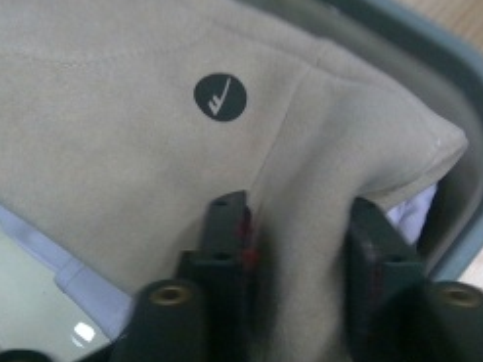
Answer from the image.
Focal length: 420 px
Input: Pushed sideways the long way to the frame's border, which border does the beige fabric glove at (120, 100) hit, left or right?
Output: right
Input: Suppose the picture is mirrored left-to-right. Is the round dark logo at (219, 92) then to the left or right of the beige fabric glove at (120, 100)?
Output: left
